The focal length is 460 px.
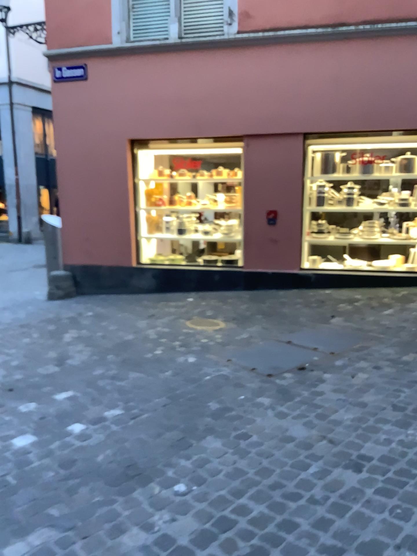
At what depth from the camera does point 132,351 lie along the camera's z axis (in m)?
4.16

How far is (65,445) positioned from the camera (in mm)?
2537

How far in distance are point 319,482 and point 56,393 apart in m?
2.04

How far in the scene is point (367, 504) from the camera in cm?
185

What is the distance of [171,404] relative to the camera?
299cm

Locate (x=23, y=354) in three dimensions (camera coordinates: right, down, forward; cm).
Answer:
(-170, 76, 428)

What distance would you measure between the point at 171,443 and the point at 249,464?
0.48 metres

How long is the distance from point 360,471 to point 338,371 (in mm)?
1333

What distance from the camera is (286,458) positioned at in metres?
2.23

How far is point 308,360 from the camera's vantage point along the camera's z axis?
365 cm

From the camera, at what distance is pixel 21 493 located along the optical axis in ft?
6.94

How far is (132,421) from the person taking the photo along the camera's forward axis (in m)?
2.78

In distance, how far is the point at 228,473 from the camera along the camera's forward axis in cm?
214

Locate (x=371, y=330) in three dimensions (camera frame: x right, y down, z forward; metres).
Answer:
(1.54, 0.55, 4.37)

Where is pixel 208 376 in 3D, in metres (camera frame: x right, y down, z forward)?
(0.01, 0.78, 3.46)

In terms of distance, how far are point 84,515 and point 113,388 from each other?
4.62ft
